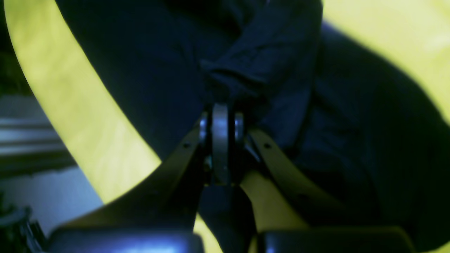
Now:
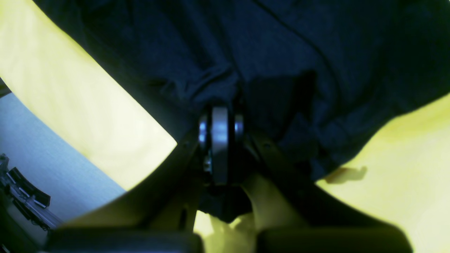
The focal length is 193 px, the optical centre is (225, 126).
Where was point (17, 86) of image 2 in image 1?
[96, 180]
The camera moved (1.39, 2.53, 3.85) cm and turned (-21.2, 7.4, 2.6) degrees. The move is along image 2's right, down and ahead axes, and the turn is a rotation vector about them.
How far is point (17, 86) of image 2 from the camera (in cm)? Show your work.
Same point in image 1: (96, 180)
Lens distortion: too large to triangulate
Depth by eye: about 17.6 cm
